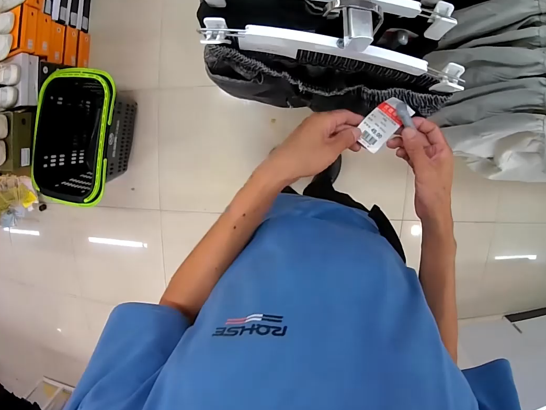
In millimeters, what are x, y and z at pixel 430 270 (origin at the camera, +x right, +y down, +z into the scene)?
(230, 94, 421)

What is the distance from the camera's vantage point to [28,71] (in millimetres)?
980

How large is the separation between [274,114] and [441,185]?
1.11m

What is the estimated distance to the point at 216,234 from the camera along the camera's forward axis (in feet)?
1.31

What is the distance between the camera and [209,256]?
0.40 metres

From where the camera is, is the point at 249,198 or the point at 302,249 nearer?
the point at 302,249

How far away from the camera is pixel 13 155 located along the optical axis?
0.93 m

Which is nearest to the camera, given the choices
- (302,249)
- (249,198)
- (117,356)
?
(117,356)

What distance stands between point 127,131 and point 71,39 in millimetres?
626

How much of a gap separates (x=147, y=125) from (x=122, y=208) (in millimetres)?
465

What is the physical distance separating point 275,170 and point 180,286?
195 millimetres

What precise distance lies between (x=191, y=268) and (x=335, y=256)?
18.5 centimetres

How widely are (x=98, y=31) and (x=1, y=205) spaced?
1142mm

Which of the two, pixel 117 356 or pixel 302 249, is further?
pixel 302 249

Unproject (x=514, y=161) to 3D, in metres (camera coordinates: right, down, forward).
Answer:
(0.631, -0.110, 0.657)

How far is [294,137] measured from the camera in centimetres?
39.1

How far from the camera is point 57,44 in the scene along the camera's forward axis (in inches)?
45.05

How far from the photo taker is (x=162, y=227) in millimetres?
1587

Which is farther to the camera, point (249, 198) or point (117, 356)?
point (249, 198)

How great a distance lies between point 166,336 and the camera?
0.29 meters

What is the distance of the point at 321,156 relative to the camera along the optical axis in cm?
39.8

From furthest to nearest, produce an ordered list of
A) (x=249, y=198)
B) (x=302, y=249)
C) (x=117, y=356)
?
(x=249, y=198), (x=302, y=249), (x=117, y=356)

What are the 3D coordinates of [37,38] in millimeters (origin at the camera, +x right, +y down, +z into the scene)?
(-995, -721, 965)
